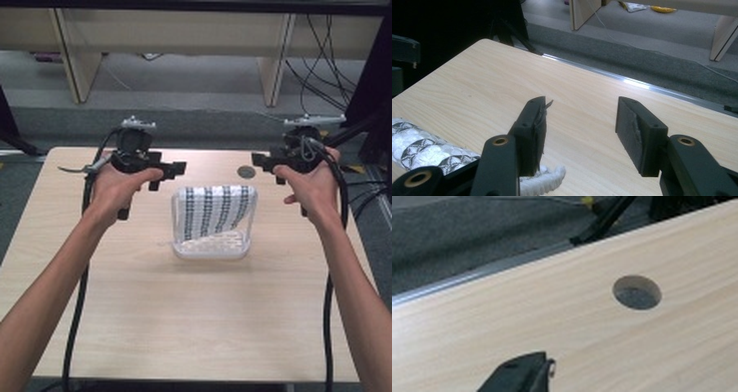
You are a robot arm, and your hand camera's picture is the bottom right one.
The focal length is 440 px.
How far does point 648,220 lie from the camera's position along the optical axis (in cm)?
163.0

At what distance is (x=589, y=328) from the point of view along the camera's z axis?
1.304 ft

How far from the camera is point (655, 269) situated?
46.4 cm

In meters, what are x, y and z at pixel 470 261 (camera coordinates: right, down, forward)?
(-0.276, -0.095, 1.409)

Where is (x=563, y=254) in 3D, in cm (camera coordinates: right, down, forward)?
(0.0, -4.0, 47.0)

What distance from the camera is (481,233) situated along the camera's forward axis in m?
1.51

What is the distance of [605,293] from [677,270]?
91 millimetres

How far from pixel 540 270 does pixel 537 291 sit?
3.0cm

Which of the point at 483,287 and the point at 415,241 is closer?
the point at 483,287

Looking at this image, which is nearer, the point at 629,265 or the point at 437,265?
the point at 629,265

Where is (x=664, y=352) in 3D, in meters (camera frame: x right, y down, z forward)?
(0.091, 0.053, 0.382)

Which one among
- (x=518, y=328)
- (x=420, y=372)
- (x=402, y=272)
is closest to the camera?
(x=420, y=372)

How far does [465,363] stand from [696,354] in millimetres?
200

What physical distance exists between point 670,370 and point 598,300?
0.332 ft

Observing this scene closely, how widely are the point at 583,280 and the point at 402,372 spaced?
0.602 ft

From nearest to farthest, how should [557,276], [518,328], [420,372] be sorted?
1. [420,372]
2. [518,328]
3. [557,276]

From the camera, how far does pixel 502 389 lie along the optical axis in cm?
8.5

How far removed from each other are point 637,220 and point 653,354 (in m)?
1.33

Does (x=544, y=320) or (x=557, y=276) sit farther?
(x=557, y=276)

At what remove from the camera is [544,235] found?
152.2 centimetres

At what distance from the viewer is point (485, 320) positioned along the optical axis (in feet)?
1.31

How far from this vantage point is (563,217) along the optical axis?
5.248ft

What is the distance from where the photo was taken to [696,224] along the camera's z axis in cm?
52.6
